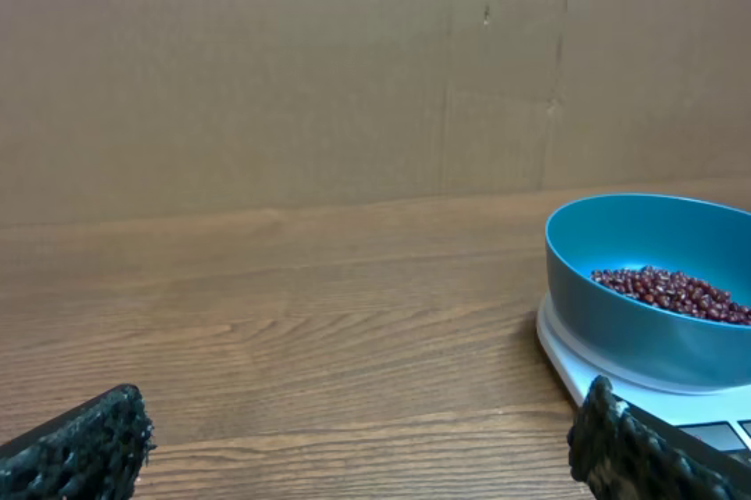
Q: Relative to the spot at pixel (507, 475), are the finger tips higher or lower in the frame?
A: In the frame, the finger tips appear higher than the spot at pixel (507, 475).
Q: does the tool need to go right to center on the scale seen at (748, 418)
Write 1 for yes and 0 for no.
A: 1
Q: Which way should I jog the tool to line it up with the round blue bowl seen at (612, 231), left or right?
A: I'd say right.
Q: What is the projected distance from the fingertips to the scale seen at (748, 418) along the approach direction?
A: The scale seen at (748, 418) is 128 millimetres ahead.
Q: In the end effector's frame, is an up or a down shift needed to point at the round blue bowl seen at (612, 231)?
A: It's down in the gripper's frame.
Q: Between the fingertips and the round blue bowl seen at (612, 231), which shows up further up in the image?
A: The round blue bowl seen at (612, 231) is further up in the image.
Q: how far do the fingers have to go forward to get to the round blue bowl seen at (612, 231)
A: Around 269 millimetres forward.
